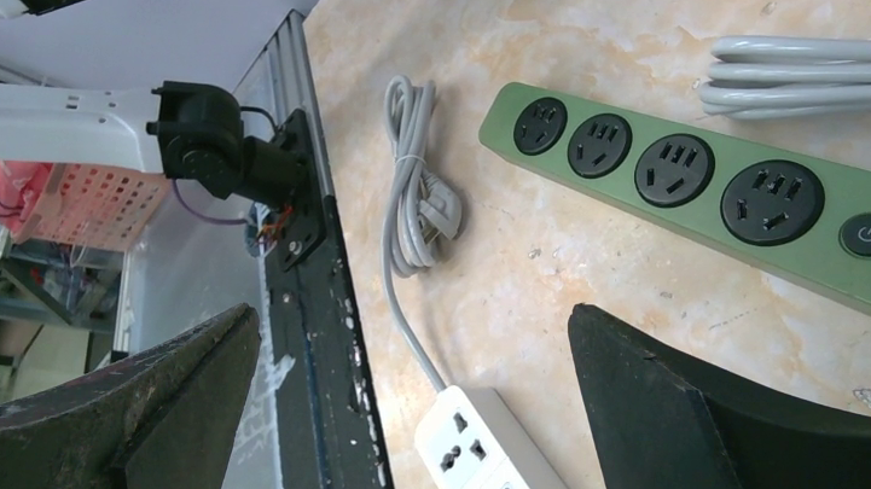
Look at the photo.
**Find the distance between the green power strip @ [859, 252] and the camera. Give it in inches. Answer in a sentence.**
I'd estimate 7.3 inches.

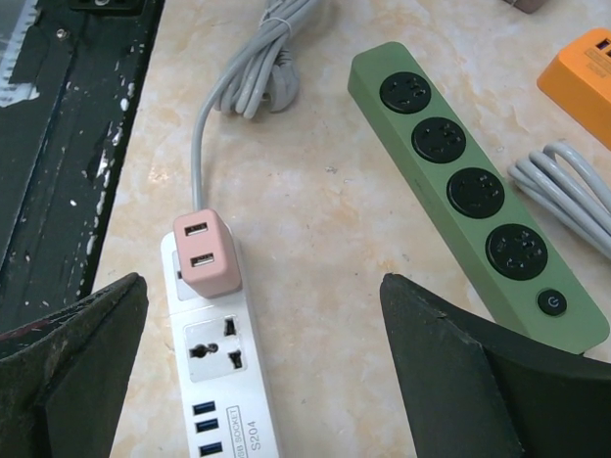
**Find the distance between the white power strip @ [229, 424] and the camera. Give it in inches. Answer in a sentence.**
I'd estimate 9.3 inches.

